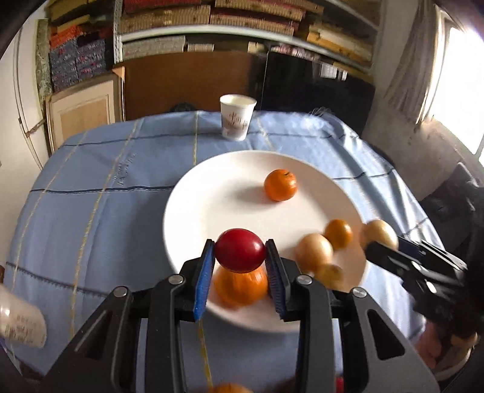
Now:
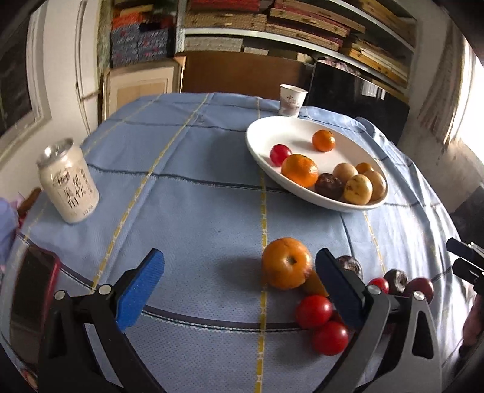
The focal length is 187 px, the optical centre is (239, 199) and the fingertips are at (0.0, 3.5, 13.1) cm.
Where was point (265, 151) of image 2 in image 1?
[201, 223]
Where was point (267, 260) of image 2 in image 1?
out of view
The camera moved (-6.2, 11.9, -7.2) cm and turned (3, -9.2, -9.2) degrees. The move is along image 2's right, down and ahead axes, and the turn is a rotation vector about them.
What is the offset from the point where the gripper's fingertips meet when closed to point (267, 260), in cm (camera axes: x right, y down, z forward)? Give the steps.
Same point in image 1: out of view, so can't triangulate
Depth: about 14.2 cm
Right of the camera: about 2.3 cm
Down from the camera: about 4.9 cm
Offset = (right, down, depth) - fingertips = (2.3, 4.9, 14.2) - (0.0, 3.5, 13.1) = (2.3, 1.4, 1.1) cm
Between the fingers? maybe
